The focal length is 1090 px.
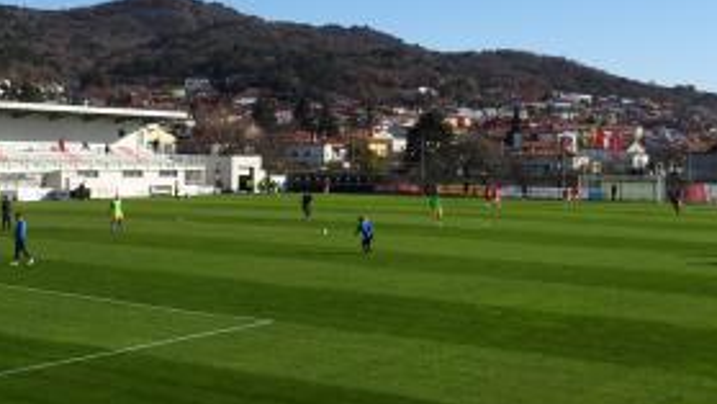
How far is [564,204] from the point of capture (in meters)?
78.5

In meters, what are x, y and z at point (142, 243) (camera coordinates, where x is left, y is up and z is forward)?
(8.26, -1.59, 41.29)

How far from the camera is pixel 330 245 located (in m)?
41.8

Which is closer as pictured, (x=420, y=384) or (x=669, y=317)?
(x=420, y=384)

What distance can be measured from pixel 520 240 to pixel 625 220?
55.9ft

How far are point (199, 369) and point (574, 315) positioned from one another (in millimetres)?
10173

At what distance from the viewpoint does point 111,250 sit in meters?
38.0

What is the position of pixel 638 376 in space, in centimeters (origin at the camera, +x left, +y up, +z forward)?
(-454, -286, 1878)

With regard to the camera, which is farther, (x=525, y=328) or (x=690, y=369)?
(x=525, y=328)

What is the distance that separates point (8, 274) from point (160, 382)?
15127 millimetres

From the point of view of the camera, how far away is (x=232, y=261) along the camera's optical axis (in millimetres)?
35299

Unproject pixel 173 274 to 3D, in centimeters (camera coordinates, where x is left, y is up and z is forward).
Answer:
(536, -210, 3140)

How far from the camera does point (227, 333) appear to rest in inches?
856

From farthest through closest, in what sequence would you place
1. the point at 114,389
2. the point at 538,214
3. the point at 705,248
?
1. the point at 538,214
2. the point at 705,248
3. the point at 114,389

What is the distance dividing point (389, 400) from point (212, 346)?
16.3 ft

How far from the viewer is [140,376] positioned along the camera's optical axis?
17.5 metres

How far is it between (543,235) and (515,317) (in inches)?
949

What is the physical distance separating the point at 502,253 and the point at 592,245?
18.3ft

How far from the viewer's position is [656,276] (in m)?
33.2

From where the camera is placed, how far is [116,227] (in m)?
48.9

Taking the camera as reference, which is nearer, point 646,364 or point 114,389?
point 114,389

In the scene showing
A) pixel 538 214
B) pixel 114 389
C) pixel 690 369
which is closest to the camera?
pixel 114 389

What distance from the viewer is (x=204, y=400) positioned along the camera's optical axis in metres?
16.2
